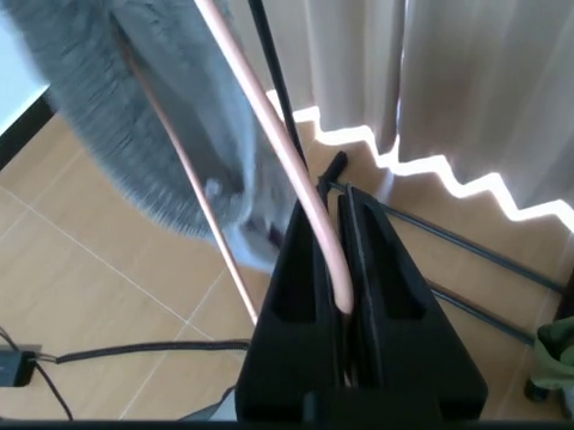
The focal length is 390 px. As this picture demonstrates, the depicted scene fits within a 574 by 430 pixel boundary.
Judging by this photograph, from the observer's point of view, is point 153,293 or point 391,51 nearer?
point 391,51

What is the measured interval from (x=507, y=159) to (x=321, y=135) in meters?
0.54

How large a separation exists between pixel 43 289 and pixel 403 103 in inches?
48.42

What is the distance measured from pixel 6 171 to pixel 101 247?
573 millimetres

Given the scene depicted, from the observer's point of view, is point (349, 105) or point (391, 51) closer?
point (391, 51)

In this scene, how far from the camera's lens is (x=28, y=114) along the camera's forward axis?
160.1cm

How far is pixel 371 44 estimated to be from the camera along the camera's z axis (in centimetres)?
85.3

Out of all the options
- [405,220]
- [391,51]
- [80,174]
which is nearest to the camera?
[391,51]

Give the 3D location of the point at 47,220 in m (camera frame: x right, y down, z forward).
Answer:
(-0.824, 0.019, 1.385)

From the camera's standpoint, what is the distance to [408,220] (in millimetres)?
1063

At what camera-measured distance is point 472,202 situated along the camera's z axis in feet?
3.42

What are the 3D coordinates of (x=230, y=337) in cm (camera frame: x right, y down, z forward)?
(-15.5, 34.0, 108.9)

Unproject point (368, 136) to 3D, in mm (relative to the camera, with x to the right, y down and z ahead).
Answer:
(247, -234, 1165)

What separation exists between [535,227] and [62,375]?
1380 millimetres

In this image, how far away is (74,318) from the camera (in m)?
1.23

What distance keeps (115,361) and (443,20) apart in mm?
1181

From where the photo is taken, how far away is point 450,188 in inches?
42.36

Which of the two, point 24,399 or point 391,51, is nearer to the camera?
point 391,51

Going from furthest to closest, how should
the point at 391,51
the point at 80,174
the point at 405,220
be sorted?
the point at 80,174
the point at 405,220
the point at 391,51

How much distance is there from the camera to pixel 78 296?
1249 mm

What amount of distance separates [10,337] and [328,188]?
1.09 meters

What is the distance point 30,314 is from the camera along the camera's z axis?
126.7cm

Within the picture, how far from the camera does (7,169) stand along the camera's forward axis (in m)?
1.52
